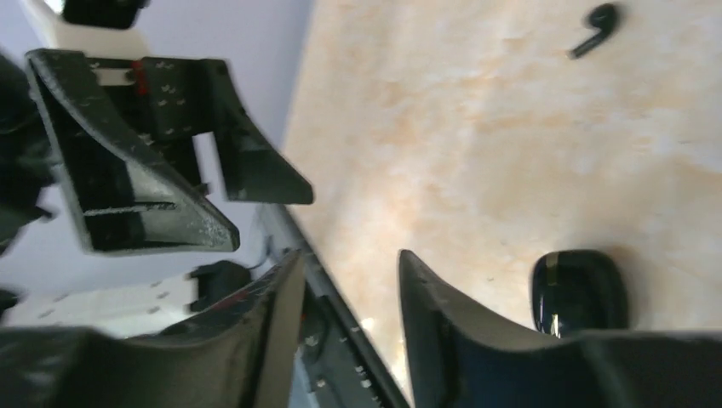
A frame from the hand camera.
The side-to-side move that centers the gripper on the earbud at (603,20) is 0.135 metres to the right.
